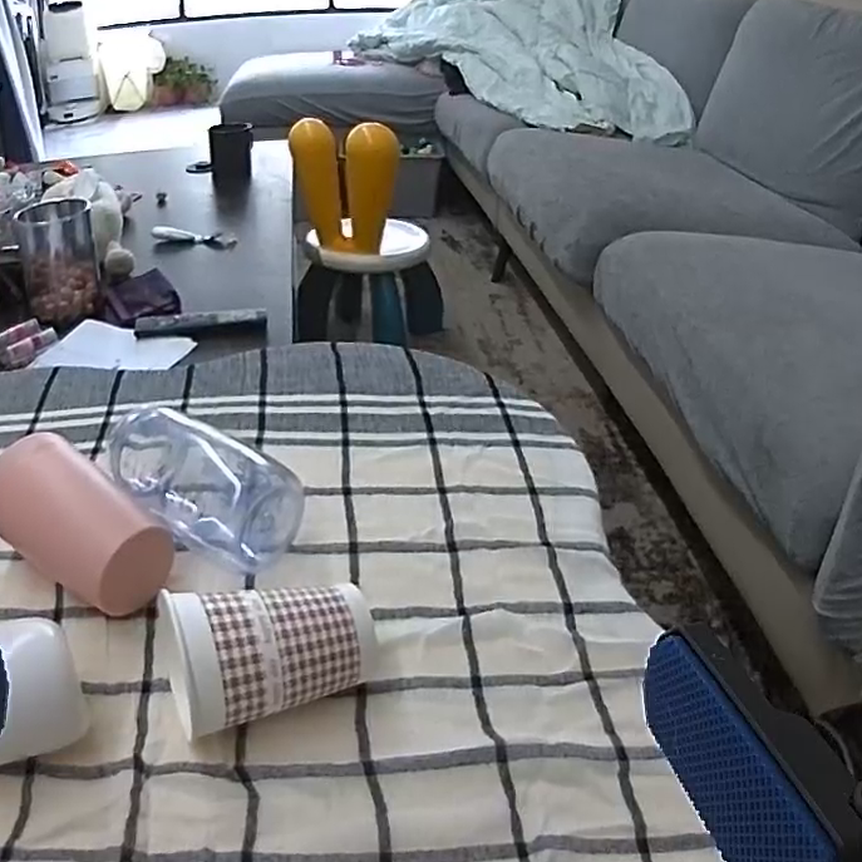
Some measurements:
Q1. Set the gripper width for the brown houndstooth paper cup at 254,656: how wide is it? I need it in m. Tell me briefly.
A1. Something like 0.056 m.

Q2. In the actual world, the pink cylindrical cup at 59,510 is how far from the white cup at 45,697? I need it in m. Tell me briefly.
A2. About 0.121 m.

